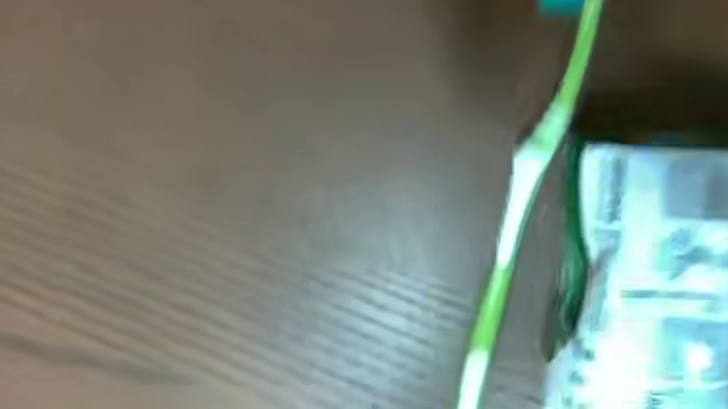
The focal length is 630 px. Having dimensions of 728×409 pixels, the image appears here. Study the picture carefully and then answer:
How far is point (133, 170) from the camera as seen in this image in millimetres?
221

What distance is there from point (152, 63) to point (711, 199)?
0.169 metres

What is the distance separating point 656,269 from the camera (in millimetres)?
158

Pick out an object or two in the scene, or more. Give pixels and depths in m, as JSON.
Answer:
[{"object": "toothbrush", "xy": [514, 215], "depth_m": 0.193}]

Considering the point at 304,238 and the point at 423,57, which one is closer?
the point at 423,57

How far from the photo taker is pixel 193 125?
0.212m

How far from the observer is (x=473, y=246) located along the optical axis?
7.87 inches

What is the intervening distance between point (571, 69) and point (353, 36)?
0.065 m

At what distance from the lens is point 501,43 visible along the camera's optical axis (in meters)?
0.183

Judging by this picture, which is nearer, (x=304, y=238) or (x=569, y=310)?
(x=569, y=310)

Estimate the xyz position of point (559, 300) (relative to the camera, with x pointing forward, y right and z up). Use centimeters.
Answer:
(19.1, 6.1, -3.0)

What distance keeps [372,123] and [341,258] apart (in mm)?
46

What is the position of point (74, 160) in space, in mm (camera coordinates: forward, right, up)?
(225, -96, 14)

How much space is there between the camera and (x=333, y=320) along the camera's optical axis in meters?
0.219

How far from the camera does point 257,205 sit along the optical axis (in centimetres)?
21.4

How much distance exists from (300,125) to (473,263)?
2.76 inches

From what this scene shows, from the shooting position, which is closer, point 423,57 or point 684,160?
point 684,160

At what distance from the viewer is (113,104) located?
21.6 cm
